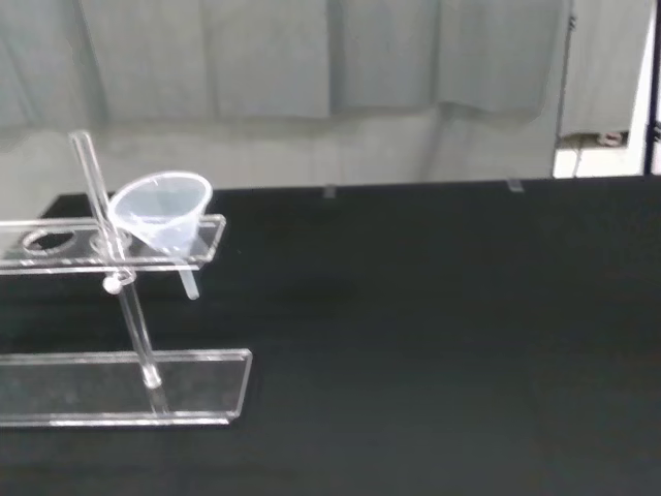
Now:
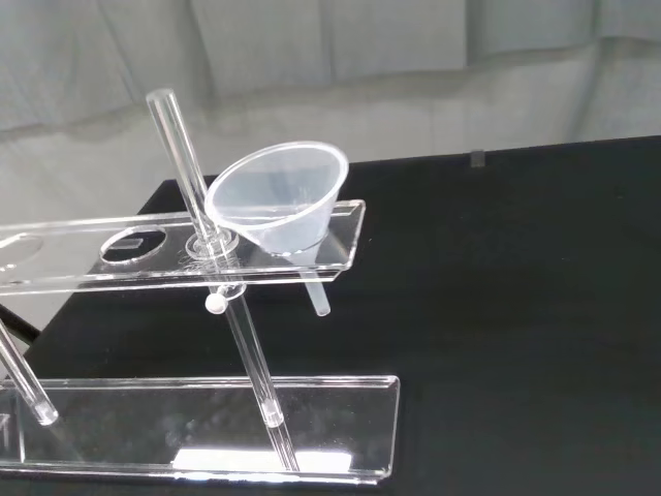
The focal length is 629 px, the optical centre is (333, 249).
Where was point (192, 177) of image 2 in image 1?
[99, 193]
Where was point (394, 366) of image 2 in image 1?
[248, 343]
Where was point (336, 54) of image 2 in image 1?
[221, 95]
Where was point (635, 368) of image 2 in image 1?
[417, 343]
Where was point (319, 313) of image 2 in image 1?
[190, 297]
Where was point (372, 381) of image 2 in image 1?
[230, 355]
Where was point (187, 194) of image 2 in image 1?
[94, 205]
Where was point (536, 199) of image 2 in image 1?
[369, 225]
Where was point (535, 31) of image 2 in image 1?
[386, 90]
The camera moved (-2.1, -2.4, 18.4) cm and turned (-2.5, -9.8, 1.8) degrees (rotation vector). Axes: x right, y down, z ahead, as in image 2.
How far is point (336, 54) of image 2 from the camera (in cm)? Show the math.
In image 1: (221, 95)
Lens distortion: small
Without the rotation = (221, 95) rotated by (2.5, 9.8, -1.8) degrees = (324, 70)
Parallax in y = 70 − 54 = 16 px
Pixels from centre = 70 − 249 = -179 px
Depth = (focal length × move down − pixels from centre × move ahead) ÷ parallax = (629 × (-2.4) − (-179) × 18.4) ÷ 16 = (-1509.6 − (-3293.6)) ÷ 16 = 1784 ÷ 16 = 111.5 cm
